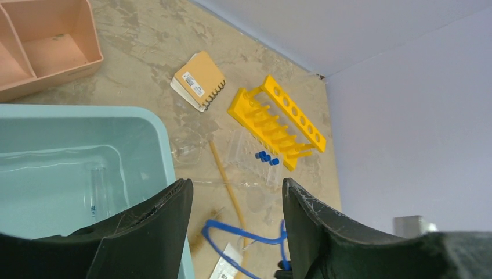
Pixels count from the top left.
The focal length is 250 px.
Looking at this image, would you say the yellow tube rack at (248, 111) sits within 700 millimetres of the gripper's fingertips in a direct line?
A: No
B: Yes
B
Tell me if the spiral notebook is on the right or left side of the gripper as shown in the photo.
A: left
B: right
A
